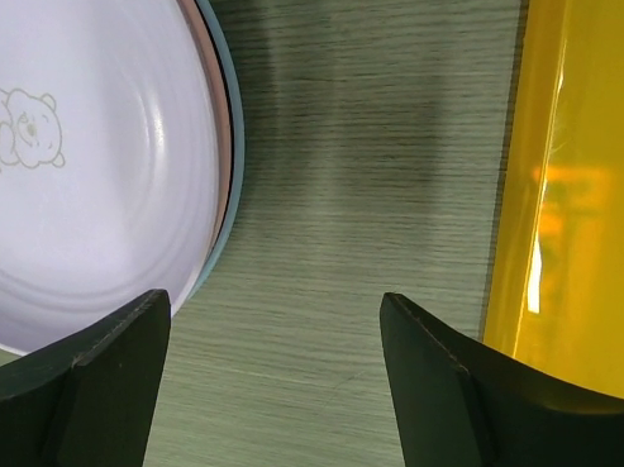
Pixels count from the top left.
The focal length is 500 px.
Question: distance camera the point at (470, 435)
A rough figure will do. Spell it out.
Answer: Eight centimetres.

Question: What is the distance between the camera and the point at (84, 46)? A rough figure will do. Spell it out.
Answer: Eighteen centimetres.

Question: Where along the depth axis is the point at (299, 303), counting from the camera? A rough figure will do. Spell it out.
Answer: Twenty-two centimetres.

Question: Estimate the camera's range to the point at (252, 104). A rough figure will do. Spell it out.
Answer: Twenty centimetres.

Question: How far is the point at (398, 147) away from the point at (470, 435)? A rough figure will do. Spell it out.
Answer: Thirteen centimetres.

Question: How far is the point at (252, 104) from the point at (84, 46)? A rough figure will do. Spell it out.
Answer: Seven centimetres.

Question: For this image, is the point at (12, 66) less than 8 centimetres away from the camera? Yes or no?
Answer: No.

